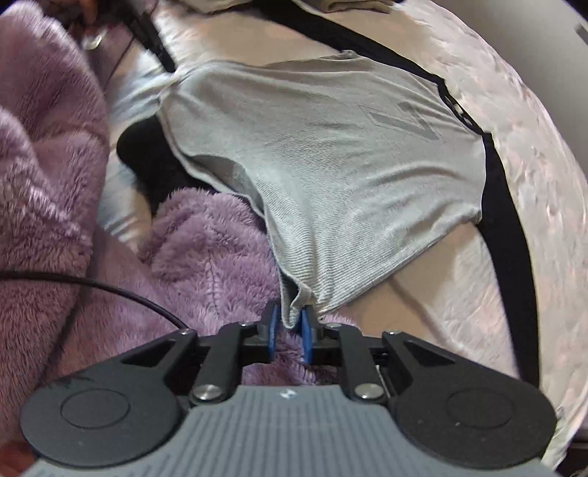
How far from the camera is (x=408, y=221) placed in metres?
0.318

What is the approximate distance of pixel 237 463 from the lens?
0.119ft

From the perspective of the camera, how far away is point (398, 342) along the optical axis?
3.17 inches

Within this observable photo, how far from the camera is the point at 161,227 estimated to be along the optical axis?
19.6 cm

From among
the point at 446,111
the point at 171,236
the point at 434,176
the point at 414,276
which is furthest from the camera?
the point at 446,111

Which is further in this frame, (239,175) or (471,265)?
(471,265)

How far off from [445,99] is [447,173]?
207mm

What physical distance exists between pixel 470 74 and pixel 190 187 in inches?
30.49

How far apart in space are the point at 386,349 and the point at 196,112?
325 mm

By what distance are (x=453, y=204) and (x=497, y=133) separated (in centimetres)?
31.7

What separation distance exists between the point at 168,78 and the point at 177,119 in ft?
0.468

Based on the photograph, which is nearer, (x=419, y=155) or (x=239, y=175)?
(x=239, y=175)

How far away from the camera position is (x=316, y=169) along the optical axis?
321 millimetres

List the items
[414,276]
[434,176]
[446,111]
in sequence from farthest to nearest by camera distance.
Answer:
[446,111] > [434,176] > [414,276]

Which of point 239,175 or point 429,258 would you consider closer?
point 239,175

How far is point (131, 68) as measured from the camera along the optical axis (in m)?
0.347

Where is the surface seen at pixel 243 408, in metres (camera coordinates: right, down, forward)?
(-0.010, 0.035, 0.051)

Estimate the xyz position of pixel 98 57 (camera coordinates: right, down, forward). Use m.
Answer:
(-0.309, -0.308, 0.281)

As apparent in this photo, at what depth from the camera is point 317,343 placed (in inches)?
3.63

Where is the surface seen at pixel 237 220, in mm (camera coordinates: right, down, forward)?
(-37, -19, 195)

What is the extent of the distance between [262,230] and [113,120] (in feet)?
1.049

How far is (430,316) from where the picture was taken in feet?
0.947

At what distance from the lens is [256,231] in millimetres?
194
